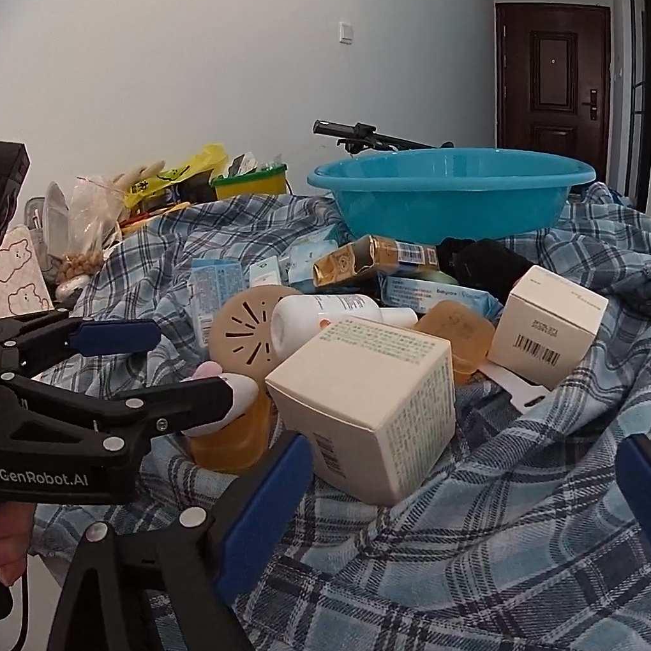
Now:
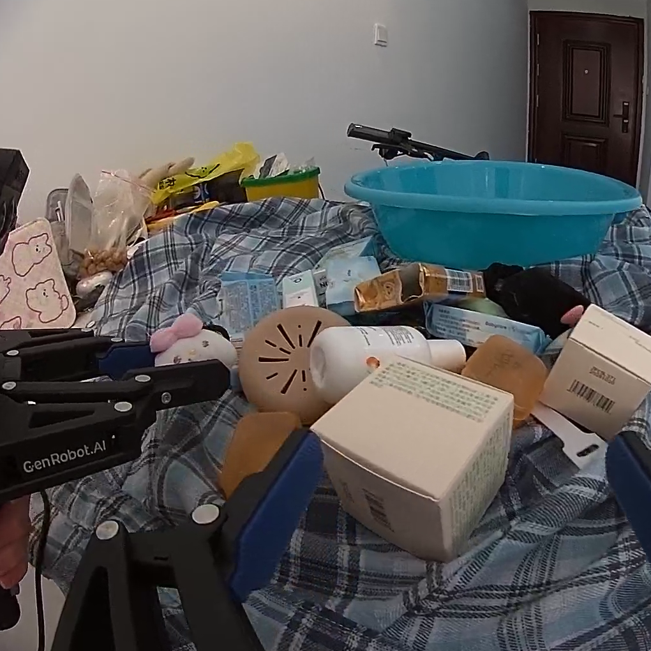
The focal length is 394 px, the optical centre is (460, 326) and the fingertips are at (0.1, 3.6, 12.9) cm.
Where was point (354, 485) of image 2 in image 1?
[306, 432]
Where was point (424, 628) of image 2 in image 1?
[377, 571]
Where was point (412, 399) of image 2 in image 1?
[356, 349]
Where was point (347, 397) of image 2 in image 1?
[298, 351]
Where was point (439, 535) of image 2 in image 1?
[384, 475]
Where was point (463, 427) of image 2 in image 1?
[401, 369]
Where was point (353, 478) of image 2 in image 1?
[303, 423]
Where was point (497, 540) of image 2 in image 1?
[442, 480]
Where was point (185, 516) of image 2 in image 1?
[159, 481]
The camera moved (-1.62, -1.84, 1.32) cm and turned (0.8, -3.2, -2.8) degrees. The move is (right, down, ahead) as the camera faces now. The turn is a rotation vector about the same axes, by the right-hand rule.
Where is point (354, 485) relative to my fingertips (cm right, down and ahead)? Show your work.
Same point in image 1: (306, 432)
Lens distortion: too large to triangulate
Estimated depth ≈ 13.6 cm
Right of the camera ≈ -4.0 cm
Down from the camera ≈ 6.0 cm
From the fingertips = (right, down, depth) - fingertips = (-4.0, 6.0, 13.6) - (0.1, 3.6, 12.9) = (-4.1, 2.4, 0.7) cm
Would the fingertips close on that exact spot? no
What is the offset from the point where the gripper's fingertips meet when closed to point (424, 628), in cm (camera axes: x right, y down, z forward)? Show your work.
Same point in image 1: (377, 571)
Lens distortion: too large to triangulate
Estimated depth ≈ 11.5 cm
Right of the camera ≈ -1.3 cm
Down from the camera ≈ 11.3 cm
From the fingertips = (right, down, depth) - fingertips = (-1.3, 11.3, 11.5) - (0.1, 3.6, 12.9) = (-1.4, 7.7, -1.4) cm
Would the fingertips close on that exact spot? no
